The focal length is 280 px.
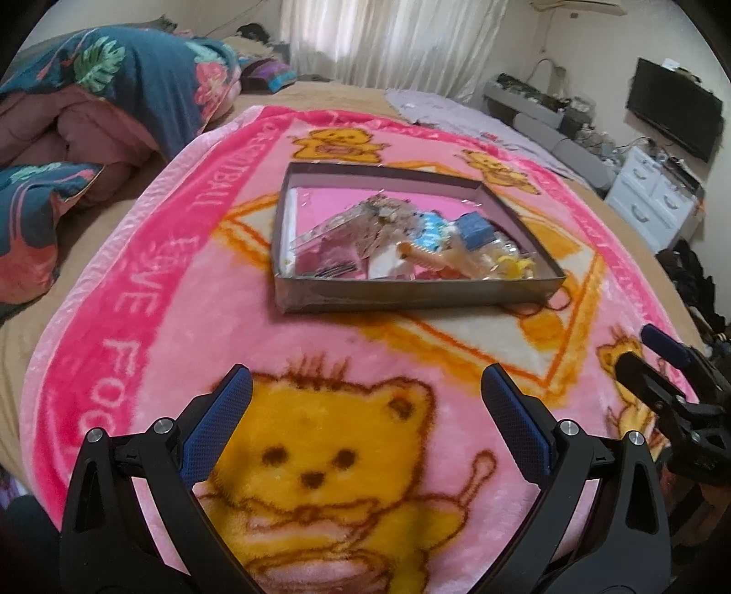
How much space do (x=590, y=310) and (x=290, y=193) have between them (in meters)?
0.430

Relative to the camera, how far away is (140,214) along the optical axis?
28.0 cm

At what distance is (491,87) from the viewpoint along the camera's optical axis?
6.993ft

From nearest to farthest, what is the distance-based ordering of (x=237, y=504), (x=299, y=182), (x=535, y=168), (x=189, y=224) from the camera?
(x=237, y=504)
(x=189, y=224)
(x=299, y=182)
(x=535, y=168)

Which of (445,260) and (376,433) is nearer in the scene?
(376,433)

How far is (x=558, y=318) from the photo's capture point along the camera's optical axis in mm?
267

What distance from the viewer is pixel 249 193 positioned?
34.3cm

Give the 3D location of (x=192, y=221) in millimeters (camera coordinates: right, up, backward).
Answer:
(-210, 85, -290)

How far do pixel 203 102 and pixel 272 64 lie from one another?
0.966 m

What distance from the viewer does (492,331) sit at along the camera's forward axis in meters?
0.237

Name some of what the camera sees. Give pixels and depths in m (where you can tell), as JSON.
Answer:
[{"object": "blue box", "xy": [478, 228], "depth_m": 0.243}, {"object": "pink fleece blanket", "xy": [136, 292], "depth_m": 0.204}, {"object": "dark television", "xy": [672, 107]}, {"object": "big yellow bear", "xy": [319, 448], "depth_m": 0.148}, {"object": "spiral tie", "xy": [421, 255]}]

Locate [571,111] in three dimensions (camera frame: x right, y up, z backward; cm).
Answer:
(172.7, 149.8, -150.0)

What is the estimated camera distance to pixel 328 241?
0.232 metres

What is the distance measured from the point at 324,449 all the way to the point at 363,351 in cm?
7.9

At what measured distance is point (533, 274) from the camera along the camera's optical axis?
0.899 ft

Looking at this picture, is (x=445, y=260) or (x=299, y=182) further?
(x=299, y=182)

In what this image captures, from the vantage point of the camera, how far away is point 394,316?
23.0cm

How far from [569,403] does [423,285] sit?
0.569 ft
